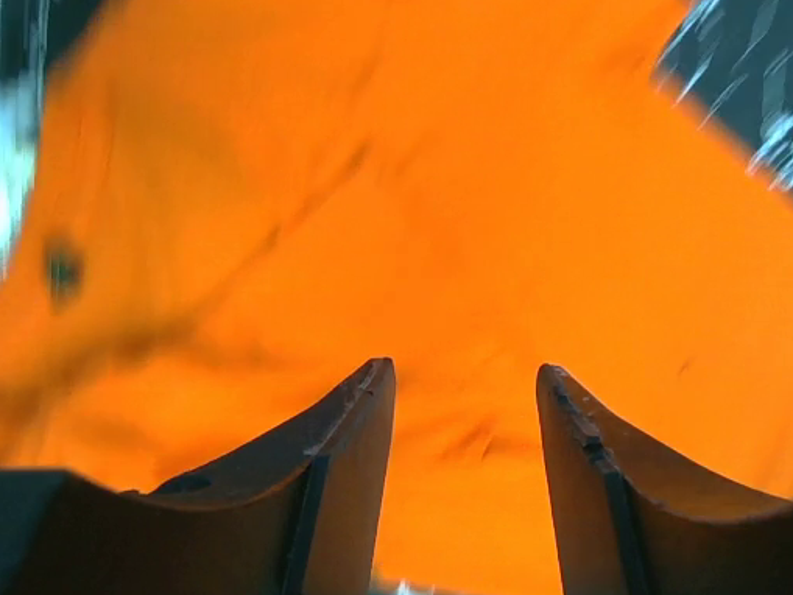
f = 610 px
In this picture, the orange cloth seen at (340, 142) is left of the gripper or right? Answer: Left
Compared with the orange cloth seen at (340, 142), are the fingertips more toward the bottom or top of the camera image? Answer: Bottom
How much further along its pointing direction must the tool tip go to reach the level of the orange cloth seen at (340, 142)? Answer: 14.6 centimeters
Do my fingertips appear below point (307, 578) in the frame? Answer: No
